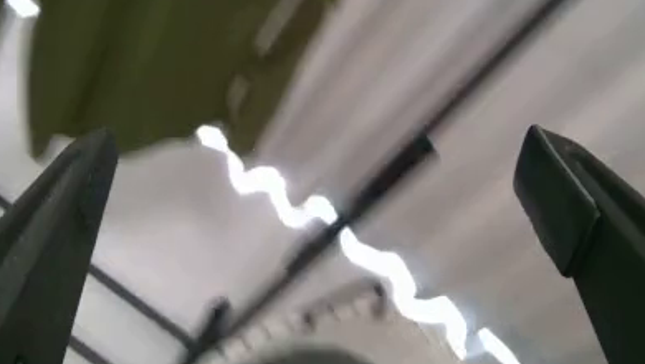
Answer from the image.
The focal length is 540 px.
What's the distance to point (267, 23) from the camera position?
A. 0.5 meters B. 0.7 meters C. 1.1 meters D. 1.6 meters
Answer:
B.
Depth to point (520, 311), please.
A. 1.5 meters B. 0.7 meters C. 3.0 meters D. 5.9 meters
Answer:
A.
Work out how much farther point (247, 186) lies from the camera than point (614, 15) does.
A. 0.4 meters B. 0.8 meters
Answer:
A.
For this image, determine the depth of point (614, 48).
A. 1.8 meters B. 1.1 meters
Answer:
B.
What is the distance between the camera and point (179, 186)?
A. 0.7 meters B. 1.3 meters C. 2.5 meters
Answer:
B.
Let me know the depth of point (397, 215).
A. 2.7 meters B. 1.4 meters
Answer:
B.
